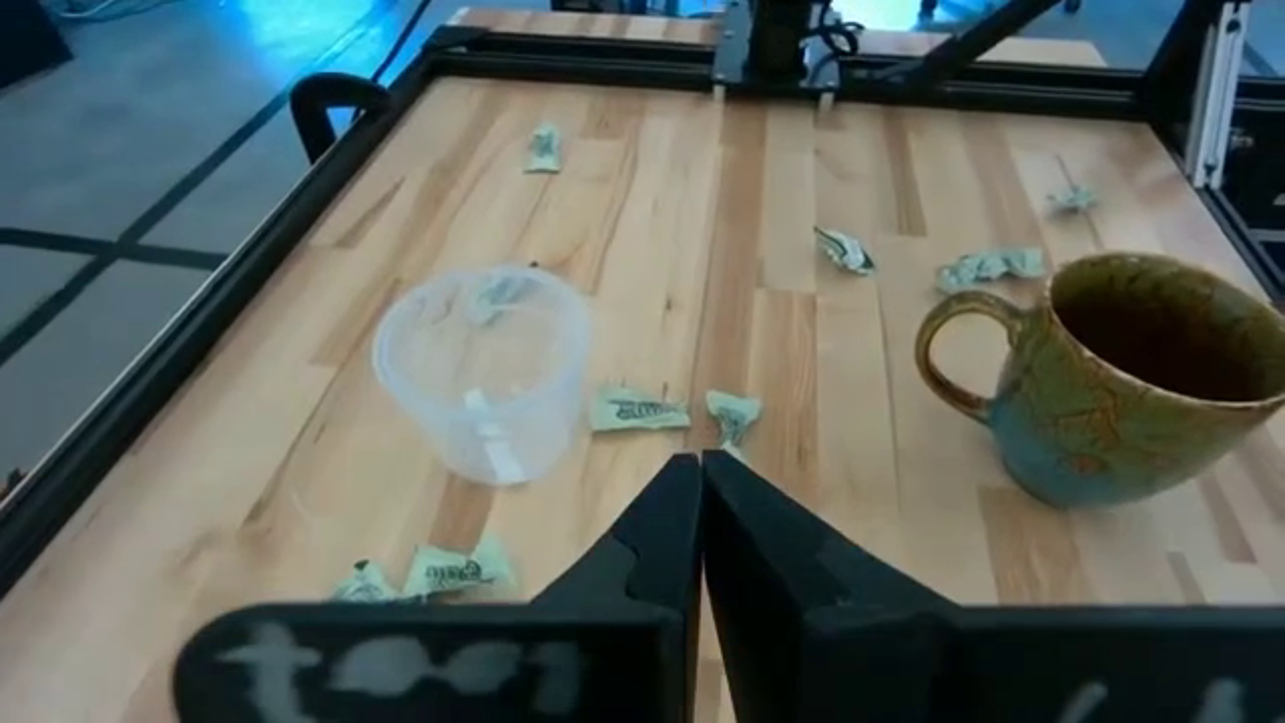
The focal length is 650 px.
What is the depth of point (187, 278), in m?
1.76
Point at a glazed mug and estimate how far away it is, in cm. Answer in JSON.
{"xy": [1105, 372], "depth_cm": 26.9}
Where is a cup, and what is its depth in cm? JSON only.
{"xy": [484, 334], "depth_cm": 37.9}
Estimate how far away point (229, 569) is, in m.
0.33
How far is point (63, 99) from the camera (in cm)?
246.6
